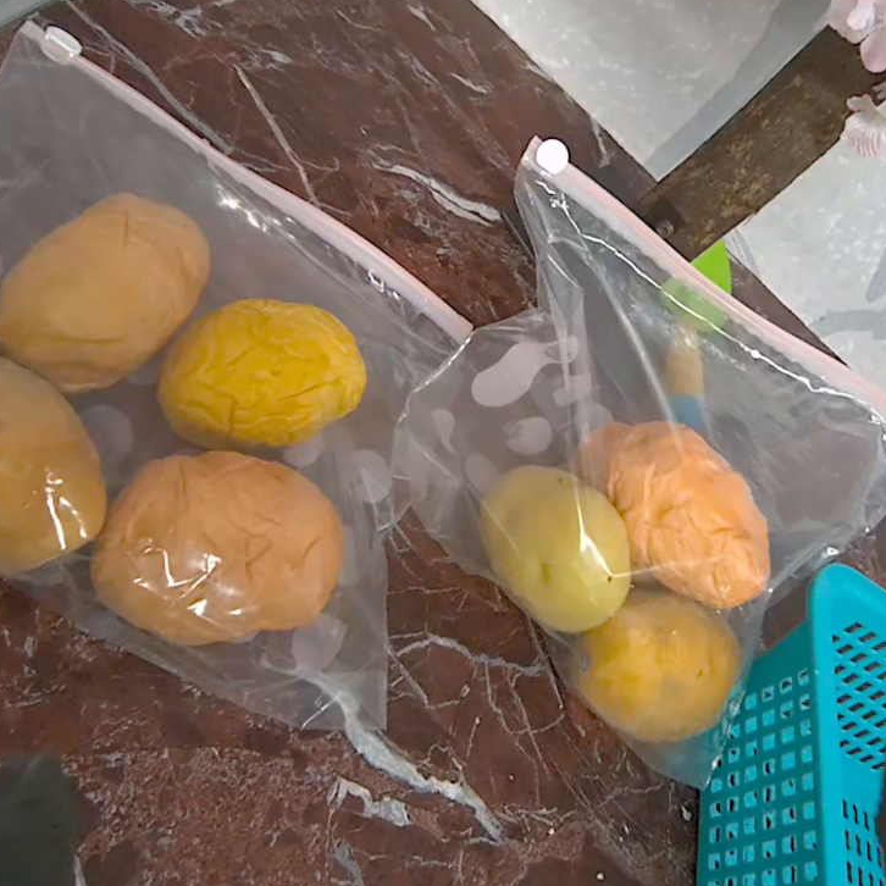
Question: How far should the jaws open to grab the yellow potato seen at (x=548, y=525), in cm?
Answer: 7.1

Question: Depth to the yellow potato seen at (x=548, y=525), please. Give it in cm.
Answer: 35.1

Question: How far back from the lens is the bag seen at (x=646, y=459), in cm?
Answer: 37.0

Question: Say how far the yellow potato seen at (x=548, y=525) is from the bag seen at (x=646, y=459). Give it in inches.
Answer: 2.2

